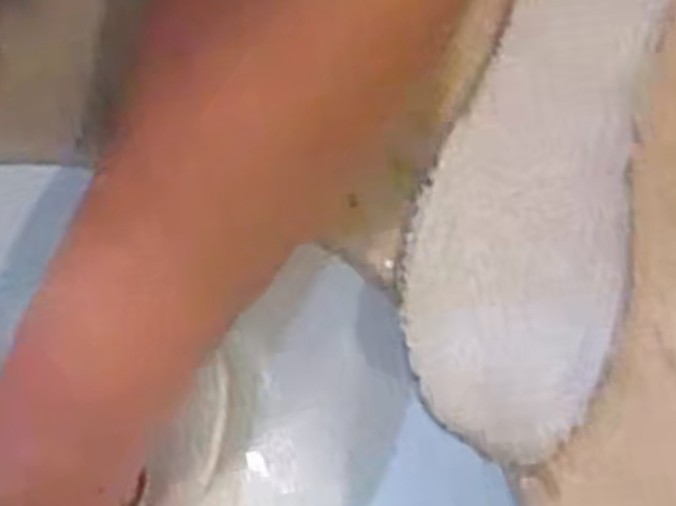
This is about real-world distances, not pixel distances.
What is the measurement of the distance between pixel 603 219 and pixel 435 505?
0.126 metres

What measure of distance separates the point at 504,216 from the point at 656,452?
3.75 inches

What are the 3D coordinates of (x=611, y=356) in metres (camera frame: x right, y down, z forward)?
(0.094, 0.035, 0.393)

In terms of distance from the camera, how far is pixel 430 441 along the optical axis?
1.434 feet

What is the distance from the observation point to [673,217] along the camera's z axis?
0.413 m

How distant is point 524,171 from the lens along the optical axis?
41.7 centimetres

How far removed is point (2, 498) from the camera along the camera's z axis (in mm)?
381

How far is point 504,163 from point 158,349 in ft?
0.481

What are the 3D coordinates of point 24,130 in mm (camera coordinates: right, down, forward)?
(-118, -46, 414)

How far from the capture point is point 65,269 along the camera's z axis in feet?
1.203

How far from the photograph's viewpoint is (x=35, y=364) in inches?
14.73

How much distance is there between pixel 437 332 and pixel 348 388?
0.081 metres

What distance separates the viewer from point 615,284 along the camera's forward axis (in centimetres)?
40.1

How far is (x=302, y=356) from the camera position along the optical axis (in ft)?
1.533

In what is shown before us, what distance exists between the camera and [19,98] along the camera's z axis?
0.416 m

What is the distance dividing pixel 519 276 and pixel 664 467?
7.9 cm

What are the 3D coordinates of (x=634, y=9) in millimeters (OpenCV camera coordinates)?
(118, -98, 443)
